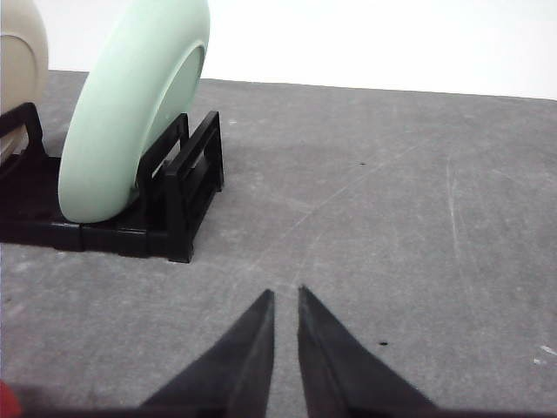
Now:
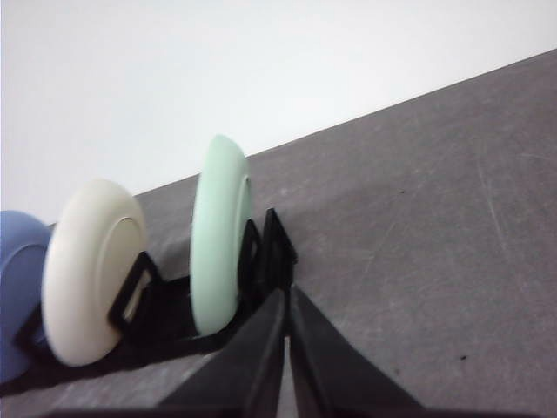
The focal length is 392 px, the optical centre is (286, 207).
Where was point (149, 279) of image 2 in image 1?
[26, 141]
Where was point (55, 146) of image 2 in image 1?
out of view
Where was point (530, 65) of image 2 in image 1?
[516, 103]
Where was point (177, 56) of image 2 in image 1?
out of view
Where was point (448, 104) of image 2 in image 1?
[431, 106]
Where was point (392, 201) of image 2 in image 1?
[348, 168]
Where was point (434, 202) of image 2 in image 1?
[393, 183]
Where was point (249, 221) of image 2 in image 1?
[181, 116]
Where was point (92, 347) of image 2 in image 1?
out of view
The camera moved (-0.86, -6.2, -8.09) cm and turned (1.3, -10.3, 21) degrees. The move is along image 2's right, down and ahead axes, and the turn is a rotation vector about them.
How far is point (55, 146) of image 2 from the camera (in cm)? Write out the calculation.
Same point in image 1: out of view, so can't triangulate
Depth by eye ≈ 80.9 cm
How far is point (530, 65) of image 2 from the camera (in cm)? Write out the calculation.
Same point in image 1: (516, 103)
Lens distortion: small
With the camera's turn undone = (516, 103) rotated by (-1.3, 10.3, -21) degrees = (558, 3)
Parallax in y = 3 - 65 = -62 px
Pixels from centre = 3 - 207 = -204 px
Depth = (focal length · move down - pixels from centre · move ahead) / parallax = (392 · (-6.2) - (-204) · (-8.09)) / (-62) = (-2430.4 - 1650.36) / (-62) = -4080.76 / (-62) = 65.8 cm
